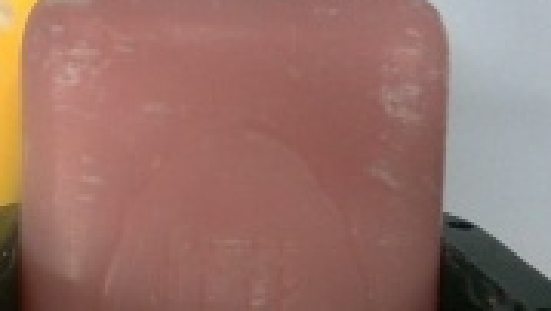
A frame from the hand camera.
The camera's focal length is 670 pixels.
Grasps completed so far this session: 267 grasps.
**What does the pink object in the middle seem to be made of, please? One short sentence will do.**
It seems to be made of soap.

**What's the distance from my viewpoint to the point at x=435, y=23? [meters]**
0.082

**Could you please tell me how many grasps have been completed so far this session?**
267 grasps

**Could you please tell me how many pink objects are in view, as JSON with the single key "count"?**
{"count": 1}

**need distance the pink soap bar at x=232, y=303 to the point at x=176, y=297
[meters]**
0.006

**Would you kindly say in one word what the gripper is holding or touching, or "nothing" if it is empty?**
Soap

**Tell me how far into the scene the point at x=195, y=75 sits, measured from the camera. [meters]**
0.075

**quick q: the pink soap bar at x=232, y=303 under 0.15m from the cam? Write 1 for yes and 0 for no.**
1

